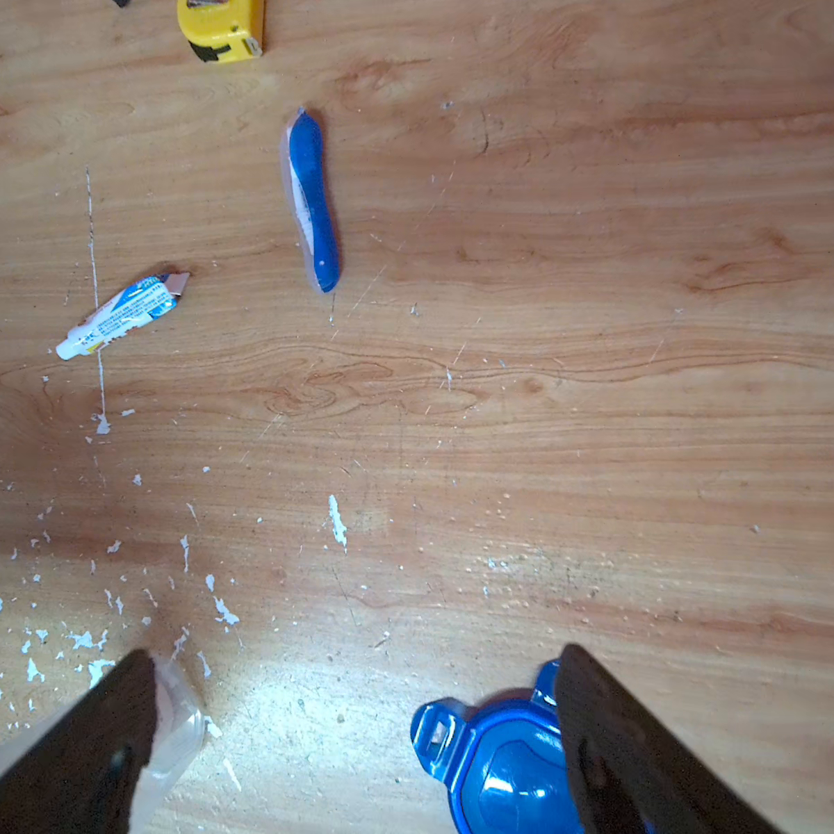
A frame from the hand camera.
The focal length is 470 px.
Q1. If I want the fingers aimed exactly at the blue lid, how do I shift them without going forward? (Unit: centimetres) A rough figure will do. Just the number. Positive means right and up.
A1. [8, -19]

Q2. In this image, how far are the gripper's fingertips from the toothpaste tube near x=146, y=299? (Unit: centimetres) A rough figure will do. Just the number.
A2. 25

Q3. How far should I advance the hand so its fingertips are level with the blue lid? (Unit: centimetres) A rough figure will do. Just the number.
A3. 9

